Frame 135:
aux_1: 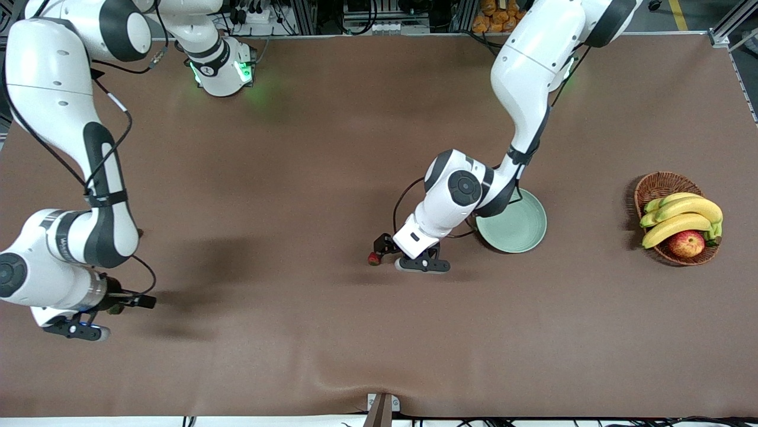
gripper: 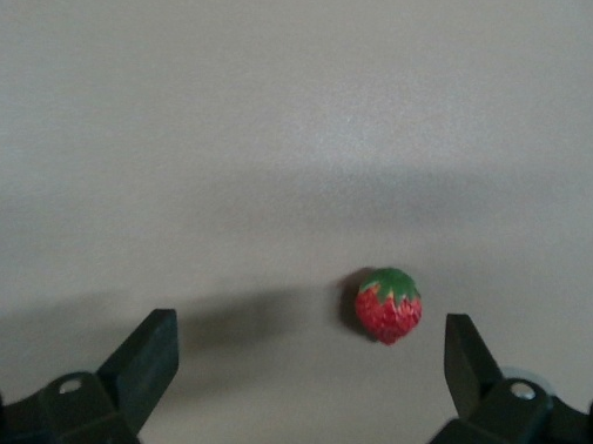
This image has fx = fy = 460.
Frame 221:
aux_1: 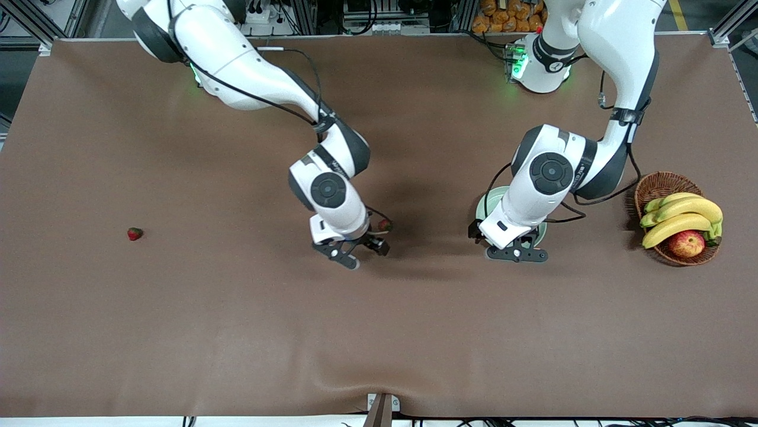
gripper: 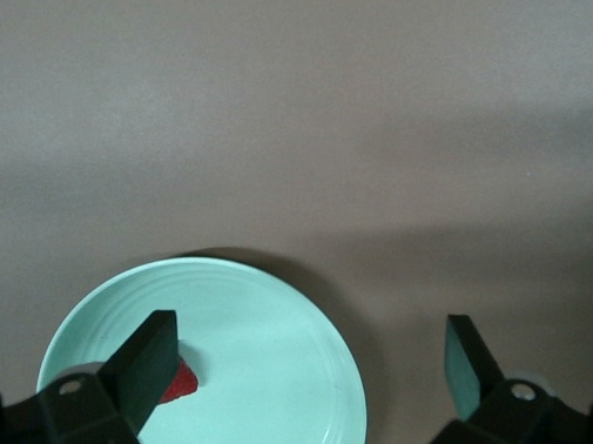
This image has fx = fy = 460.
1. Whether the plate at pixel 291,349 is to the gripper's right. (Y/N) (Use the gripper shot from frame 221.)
N.
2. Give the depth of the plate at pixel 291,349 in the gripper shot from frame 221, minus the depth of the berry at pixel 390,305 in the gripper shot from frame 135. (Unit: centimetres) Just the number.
7.8
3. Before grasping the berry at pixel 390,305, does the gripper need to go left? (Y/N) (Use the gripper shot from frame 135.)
N.
